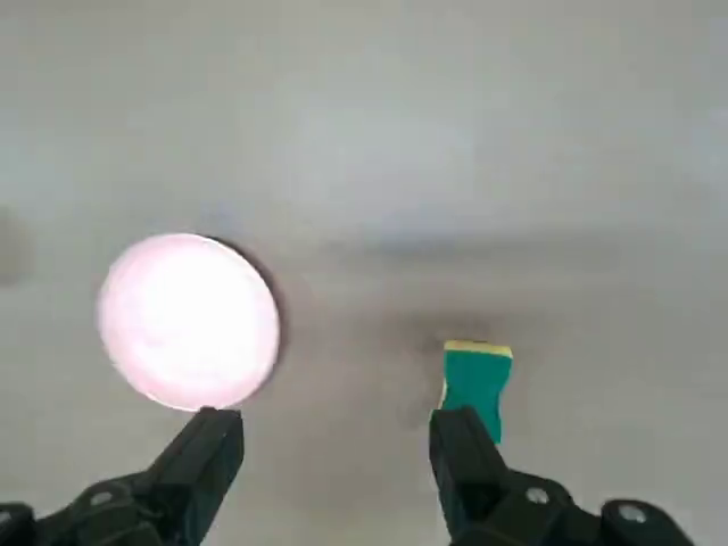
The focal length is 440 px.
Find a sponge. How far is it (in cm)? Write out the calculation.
Position in the image: (474, 381)
Edges: (443, 385), (500, 394)
Apparent size = √((500 − 443)² + (394 − 385)²) = 58 px
Physical size ≈ 5.9 cm
Distance = focal length × physical size / apparent size = 440 × 5.9 / 58 = 44.8 cm
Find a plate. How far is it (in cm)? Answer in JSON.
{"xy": [188, 321], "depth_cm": 49.0}
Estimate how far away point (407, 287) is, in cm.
46.1
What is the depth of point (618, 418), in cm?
46.2
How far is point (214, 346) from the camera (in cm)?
49.1
